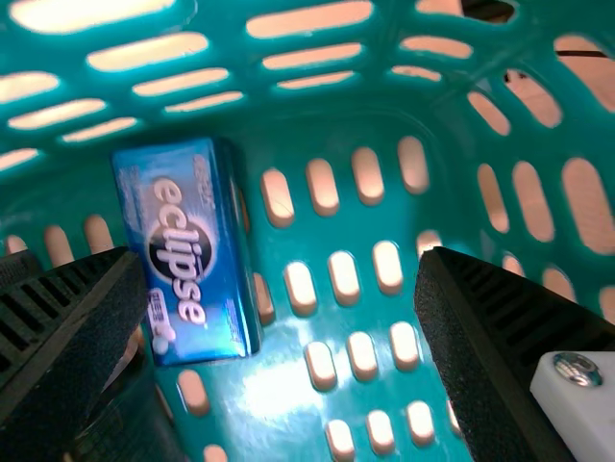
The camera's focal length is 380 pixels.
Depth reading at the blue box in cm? About 12.8cm
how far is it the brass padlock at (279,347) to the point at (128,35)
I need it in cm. Brass padlock not found
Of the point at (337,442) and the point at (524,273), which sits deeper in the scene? The point at (337,442)
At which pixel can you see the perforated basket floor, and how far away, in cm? (317,231), 15.0cm
